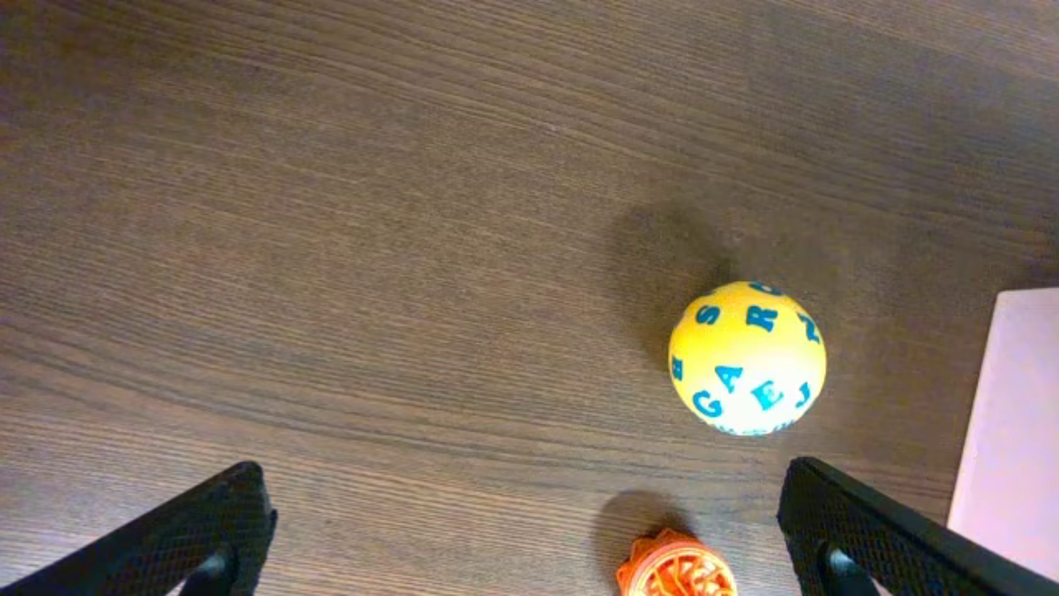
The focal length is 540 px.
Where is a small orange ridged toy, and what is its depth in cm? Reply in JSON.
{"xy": [674, 568], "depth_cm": 24.1}
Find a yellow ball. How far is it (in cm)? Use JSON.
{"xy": [748, 355], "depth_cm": 21.1}
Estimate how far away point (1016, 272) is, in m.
0.301
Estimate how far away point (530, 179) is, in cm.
26.8
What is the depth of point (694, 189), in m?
0.279
